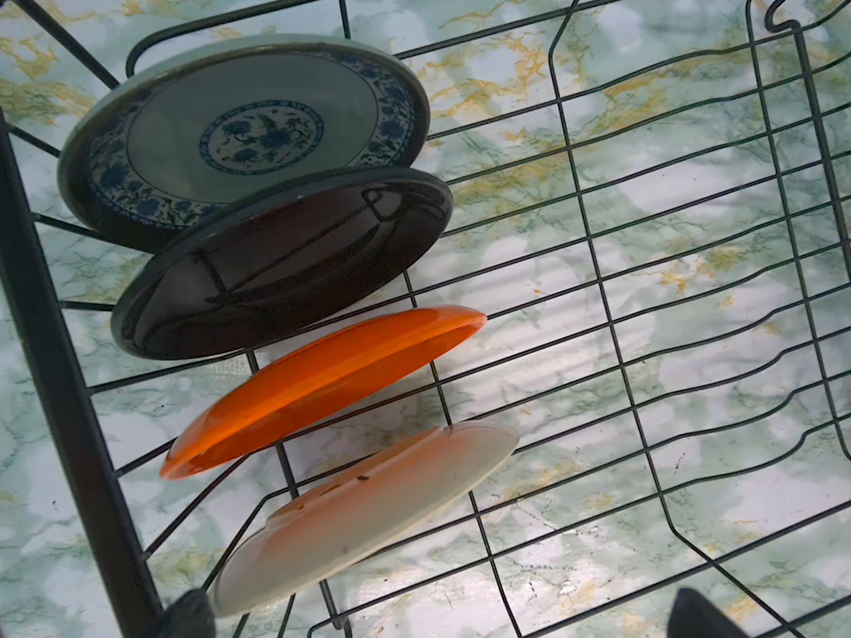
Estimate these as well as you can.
- With respect to the picture, does the blue-patterned plate @ (248, 140) head down or up to reach the cream plate @ (369, 515)?
(1) up (2) down
- (2) down
- Which way do you shift the gripper sideways to widen the gap between it and the cream plate @ (369, 515)?
(1) right (2) left
- (1) right
- Which horizontal direction should the blue-patterned plate @ (248, 140) be moved so that it is in the centre of the image, not off to one side?
(1) left (2) right
- (2) right
